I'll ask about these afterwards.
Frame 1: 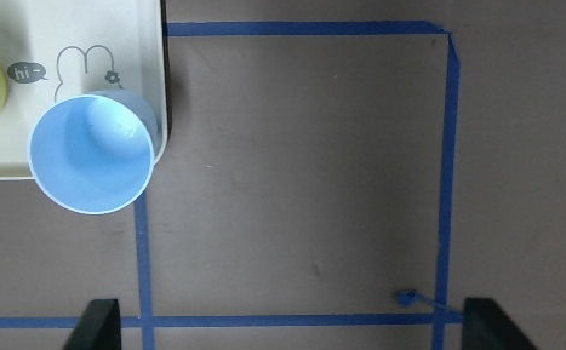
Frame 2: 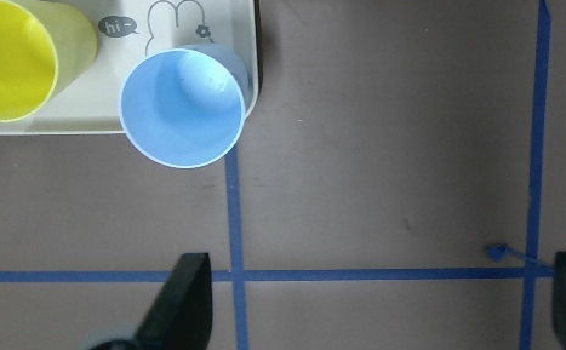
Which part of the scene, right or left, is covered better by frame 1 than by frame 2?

right

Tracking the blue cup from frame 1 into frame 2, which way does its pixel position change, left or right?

right

